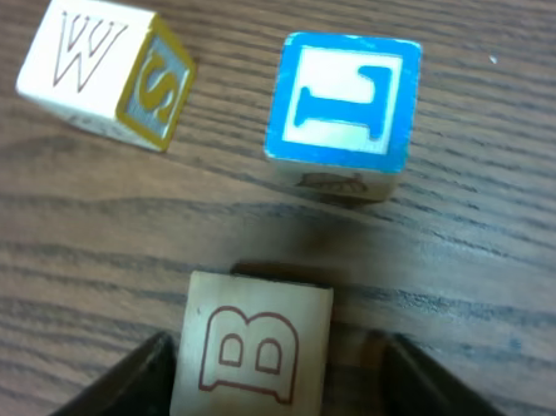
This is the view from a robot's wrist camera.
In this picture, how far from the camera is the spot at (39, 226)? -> 12.8 centimetres
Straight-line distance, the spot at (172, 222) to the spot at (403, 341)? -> 7.1 centimetres
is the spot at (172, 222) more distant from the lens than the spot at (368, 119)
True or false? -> true
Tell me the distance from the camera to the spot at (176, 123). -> 12.6 centimetres
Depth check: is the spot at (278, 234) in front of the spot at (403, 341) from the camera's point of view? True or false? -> false
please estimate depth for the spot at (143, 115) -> 10.8 centimetres
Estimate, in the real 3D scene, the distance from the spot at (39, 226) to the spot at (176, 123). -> 5.5 centimetres
